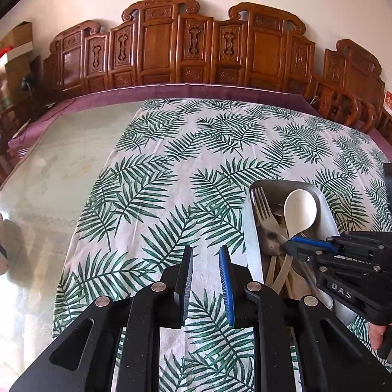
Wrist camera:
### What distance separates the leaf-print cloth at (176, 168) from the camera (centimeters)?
Roughly 33.5 cm from the viewpoint.

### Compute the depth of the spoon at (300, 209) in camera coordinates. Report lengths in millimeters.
Somewhere near 233 mm.

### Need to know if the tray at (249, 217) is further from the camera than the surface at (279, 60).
No

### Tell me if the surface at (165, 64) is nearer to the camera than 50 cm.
No

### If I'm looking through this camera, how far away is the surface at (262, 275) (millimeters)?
Somewhere near 160 mm.

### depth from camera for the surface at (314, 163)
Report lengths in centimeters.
Maybe 36.0 cm.

